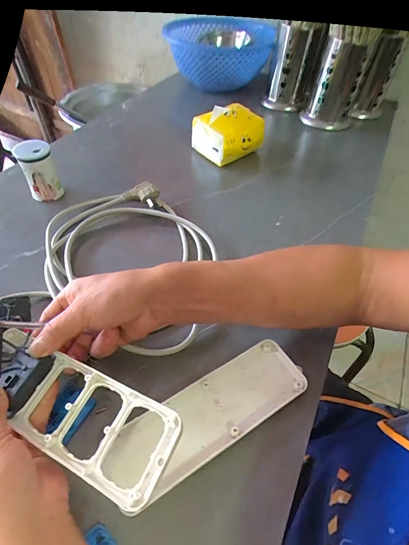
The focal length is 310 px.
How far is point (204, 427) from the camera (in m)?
0.299
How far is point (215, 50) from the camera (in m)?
0.754
